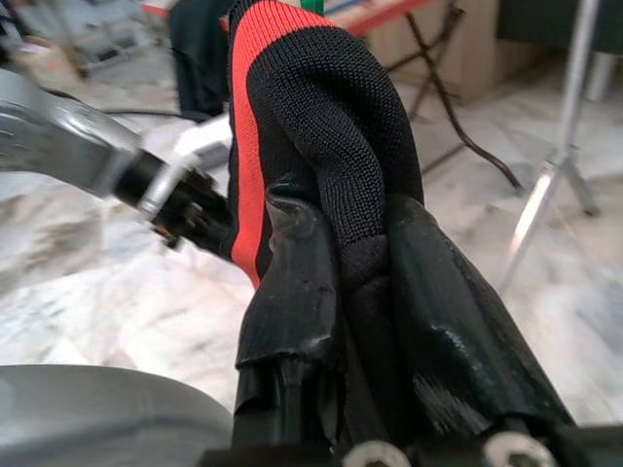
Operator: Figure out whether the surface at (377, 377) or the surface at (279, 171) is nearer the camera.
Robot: The surface at (377, 377).
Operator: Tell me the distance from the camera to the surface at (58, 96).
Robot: 29.7cm.
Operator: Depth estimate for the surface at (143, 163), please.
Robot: 31.5cm.
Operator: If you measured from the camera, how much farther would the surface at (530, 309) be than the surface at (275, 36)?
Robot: 80.6cm.
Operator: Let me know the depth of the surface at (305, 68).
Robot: 7.8cm.
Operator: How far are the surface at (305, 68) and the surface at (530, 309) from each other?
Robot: 97.6cm.
